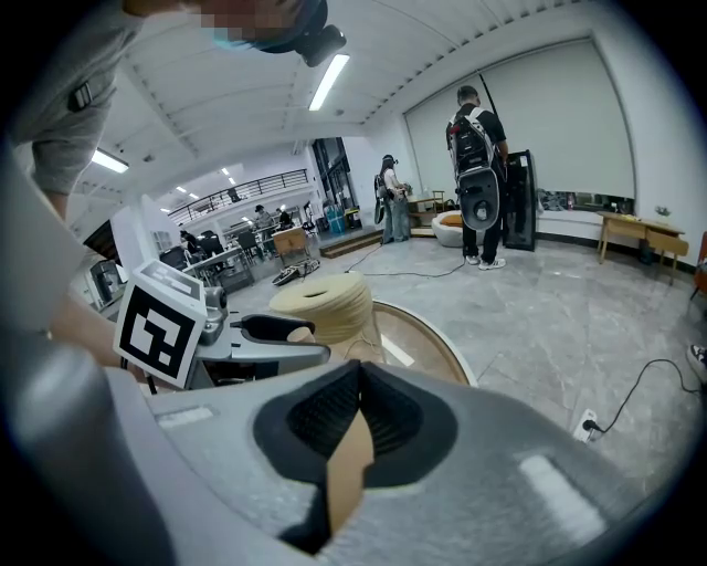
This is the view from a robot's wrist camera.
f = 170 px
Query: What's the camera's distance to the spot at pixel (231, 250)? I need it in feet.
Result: 9.1
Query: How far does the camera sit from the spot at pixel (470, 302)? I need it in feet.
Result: 3.2
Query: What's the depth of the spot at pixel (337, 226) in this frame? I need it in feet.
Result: 18.1
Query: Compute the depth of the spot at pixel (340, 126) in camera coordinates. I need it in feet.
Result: 10.6
